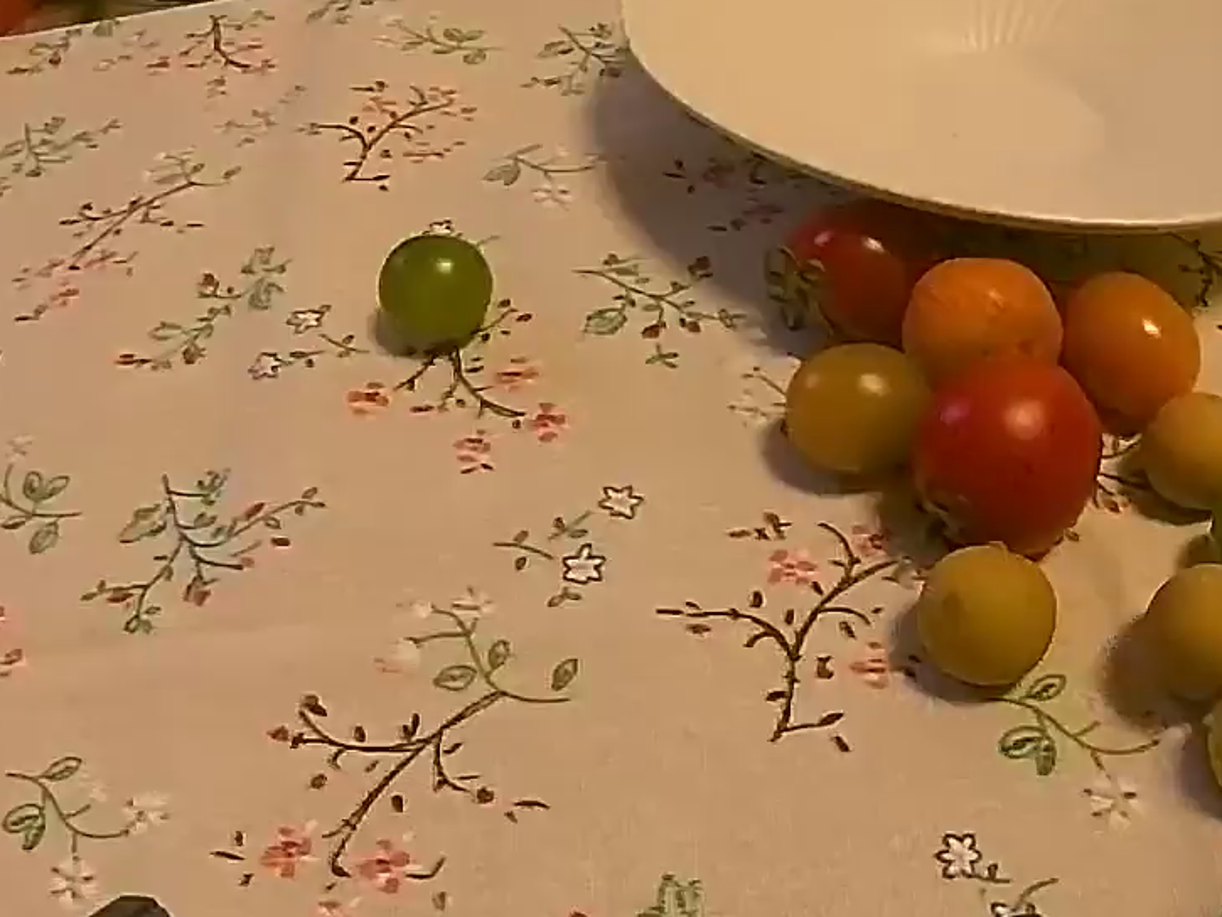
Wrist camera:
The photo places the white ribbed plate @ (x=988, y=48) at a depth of 13.8 inches.
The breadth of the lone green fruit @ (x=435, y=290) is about 1.1 inches.
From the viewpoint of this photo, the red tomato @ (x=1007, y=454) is 9.1 inches away.
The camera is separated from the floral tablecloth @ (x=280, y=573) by 10.5 inches.
